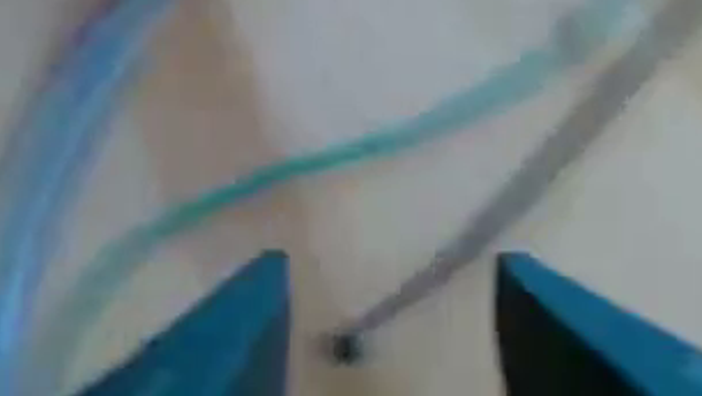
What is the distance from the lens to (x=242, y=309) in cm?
8.3

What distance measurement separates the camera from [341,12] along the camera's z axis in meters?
0.197

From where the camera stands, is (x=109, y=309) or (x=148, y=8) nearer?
(x=109, y=309)

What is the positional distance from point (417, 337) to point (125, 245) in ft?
0.240

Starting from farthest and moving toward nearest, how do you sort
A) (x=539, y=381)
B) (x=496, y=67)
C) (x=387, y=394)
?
(x=496, y=67) → (x=387, y=394) → (x=539, y=381)

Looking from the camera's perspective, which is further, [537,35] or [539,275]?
[537,35]

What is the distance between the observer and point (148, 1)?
0.200 meters

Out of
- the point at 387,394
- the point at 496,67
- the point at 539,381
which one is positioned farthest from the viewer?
the point at 496,67

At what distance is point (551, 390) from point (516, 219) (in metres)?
0.096

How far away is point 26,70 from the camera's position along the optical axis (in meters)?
0.196

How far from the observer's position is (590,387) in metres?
0.077

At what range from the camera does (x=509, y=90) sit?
0.188 metres

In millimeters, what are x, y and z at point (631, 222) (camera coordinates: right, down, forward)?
(66, 5, 178)

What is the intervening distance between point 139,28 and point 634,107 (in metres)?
0.130

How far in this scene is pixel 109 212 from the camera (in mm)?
183

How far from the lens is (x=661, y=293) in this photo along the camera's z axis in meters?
0.173

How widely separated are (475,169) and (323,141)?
3.8cm

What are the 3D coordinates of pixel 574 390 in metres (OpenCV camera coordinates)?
(0.023, 0.020, 0.080)

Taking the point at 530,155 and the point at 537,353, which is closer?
the point at 537,353

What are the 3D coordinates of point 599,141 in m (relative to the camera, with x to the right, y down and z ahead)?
(0.061, -0.014, 0.184)

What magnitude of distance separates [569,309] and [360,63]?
11.9 cm

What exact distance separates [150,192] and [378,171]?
2.23 inches

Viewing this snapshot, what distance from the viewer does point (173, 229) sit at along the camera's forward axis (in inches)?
7.15
